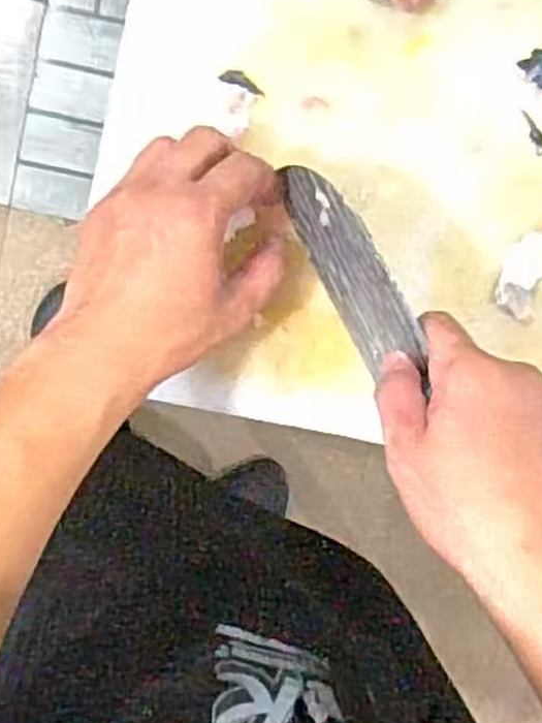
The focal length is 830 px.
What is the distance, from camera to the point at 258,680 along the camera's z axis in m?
0.482

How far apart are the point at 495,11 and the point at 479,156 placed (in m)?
0.084

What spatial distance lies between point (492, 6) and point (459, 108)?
0.062m

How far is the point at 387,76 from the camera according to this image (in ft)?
1.589

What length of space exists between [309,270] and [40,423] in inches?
7.22

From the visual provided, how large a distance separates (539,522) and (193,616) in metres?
0.280

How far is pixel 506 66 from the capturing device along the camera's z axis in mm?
484

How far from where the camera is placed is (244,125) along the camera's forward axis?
0.466 metres

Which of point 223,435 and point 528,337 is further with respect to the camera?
point 223,435

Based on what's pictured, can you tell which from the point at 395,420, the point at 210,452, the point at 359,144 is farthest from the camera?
the point at 210,452

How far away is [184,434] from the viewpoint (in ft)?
4.201

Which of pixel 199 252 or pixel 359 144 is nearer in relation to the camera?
pixel 199 252

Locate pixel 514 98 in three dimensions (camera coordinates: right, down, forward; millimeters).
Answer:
(145, -157, 487)

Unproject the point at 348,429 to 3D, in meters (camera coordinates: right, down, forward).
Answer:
(0.045, 0.039, 0.481)

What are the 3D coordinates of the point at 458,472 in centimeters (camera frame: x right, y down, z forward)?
(7.9, 4.7, 34.8)

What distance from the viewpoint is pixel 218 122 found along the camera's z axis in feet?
1.514

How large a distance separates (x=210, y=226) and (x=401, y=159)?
0.160 meters

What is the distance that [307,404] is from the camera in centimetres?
48.4

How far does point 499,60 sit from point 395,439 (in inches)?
10.00

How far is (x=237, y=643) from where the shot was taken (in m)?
0.517

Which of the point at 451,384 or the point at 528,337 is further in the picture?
the point at 528,337

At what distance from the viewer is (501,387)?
1.170ft

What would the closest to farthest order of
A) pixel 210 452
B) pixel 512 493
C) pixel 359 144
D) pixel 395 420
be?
pixel 512 493 → pixel 395 420 → pixel 359 144 → pixel 210 452
